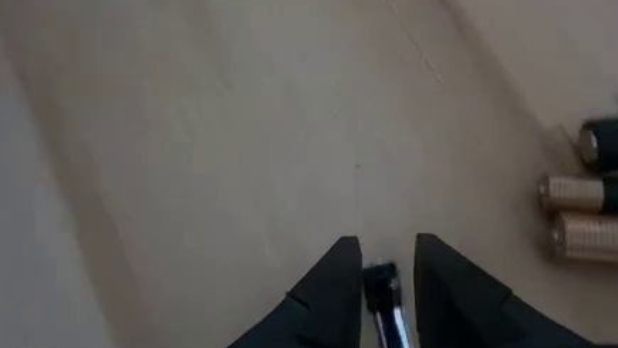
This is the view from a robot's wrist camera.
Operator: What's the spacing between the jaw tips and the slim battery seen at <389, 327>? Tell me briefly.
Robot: I'd put it at 0.026m.
